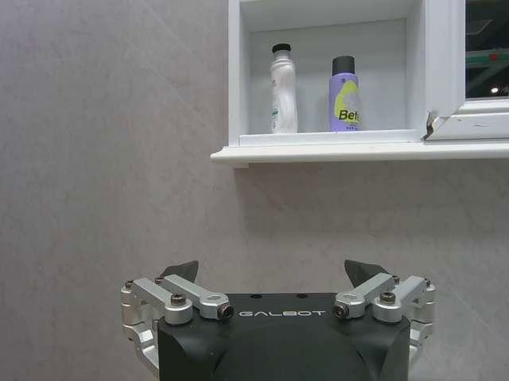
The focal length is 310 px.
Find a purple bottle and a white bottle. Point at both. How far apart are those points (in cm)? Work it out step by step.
Purple bottle: at (343, 94), depth ~ 46.6 cm
White bottle: at (282, 89), depth ~ 48.5 cm
Difference across the image ~ 9.1 cm
Depth difference = 48.5 - 46.6 = 1.9 cm
Distance = sqrt(difference across the image**2 + depth difference**2) = sqrt(9.1**2 + 1.9**2) = 9.3 cm
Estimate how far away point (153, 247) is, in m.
0.609
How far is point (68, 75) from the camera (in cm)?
64.4
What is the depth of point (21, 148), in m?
0.667
